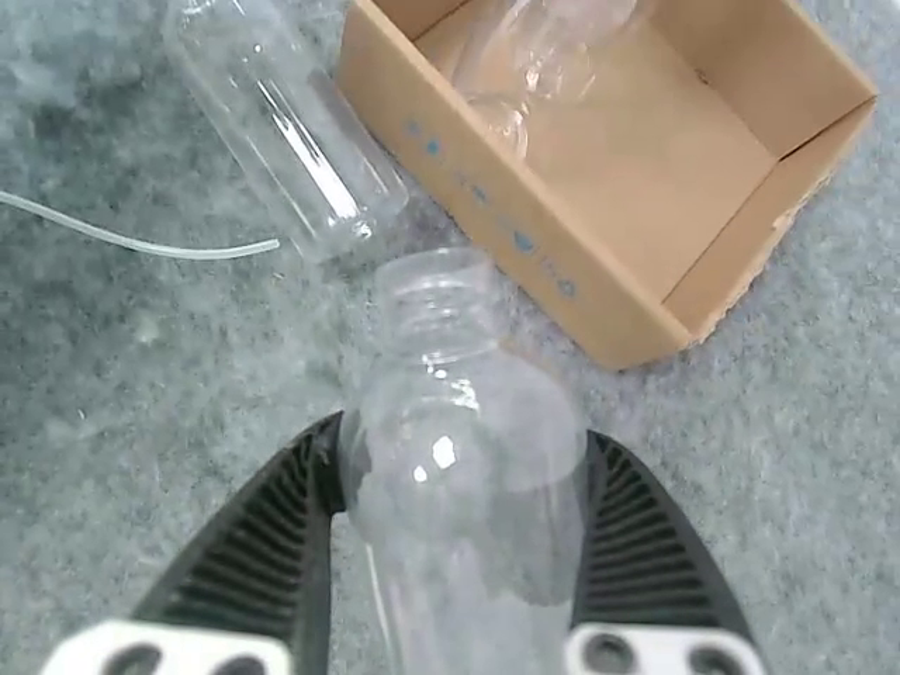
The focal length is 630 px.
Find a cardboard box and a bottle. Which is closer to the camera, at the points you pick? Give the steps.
Cardboard box: pixel (657, 193), depth ≈ 27.7 cm
Bottle: pixel (329, 186), depth ≈ 23.7 cm
Comparison: 23.7 < 27.7
Closer: bottle
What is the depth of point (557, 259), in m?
0.214
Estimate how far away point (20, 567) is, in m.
0.185
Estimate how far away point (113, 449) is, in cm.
19.9
